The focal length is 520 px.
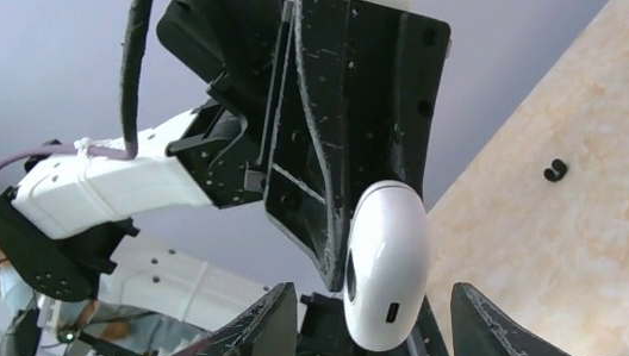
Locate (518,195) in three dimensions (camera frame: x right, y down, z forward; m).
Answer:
(0.245, 0.021, 0.592)

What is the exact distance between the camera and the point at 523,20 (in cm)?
74.1

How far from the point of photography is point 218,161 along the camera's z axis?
356 millimetres

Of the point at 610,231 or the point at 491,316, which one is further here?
the point at 610,231

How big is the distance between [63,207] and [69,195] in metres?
0.016

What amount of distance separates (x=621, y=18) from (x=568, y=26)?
128 millimetres

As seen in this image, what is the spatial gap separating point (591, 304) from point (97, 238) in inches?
17.61

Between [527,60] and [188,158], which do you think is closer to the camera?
[188,158]

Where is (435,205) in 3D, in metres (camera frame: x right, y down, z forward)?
(0.185, 0.042, 0.770)

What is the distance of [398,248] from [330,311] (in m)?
0.414

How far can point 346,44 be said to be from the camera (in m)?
0.218

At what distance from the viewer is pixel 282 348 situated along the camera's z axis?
0.385ft

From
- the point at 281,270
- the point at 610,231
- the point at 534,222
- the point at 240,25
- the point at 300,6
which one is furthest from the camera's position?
the point at 281,270

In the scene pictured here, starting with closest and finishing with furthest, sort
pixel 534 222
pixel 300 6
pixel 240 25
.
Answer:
pixel 300 6 → pixel 240 25 → pixel 534 222

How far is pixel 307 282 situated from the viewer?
2.925 feet

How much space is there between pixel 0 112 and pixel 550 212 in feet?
2.424

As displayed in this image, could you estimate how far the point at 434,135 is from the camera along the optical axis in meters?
0.802

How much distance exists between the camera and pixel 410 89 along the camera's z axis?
0.221 metres

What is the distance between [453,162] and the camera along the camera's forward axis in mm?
818

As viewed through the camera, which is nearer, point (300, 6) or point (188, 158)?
point (300, 6)

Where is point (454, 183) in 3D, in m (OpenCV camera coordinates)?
(0.212, 0.009, 0.760)

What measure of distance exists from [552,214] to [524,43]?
34.1cm

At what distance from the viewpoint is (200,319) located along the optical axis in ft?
1.690
